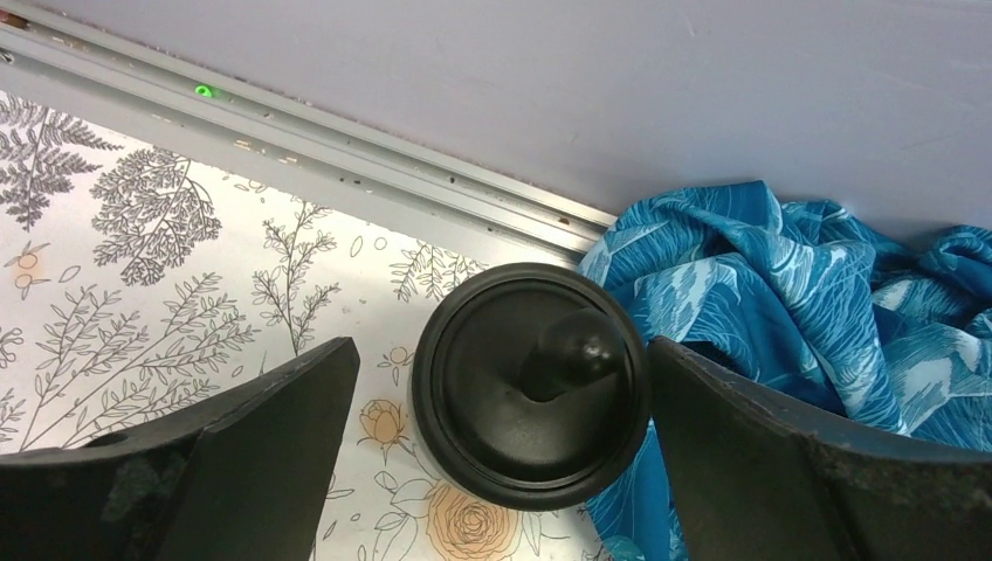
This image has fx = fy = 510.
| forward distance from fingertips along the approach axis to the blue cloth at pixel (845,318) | 4.2 centimetres |
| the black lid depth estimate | 11.9 centimetres |
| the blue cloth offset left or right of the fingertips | Right by 14.4 centimetres |
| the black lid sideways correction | Right by 0.8 centimetres |
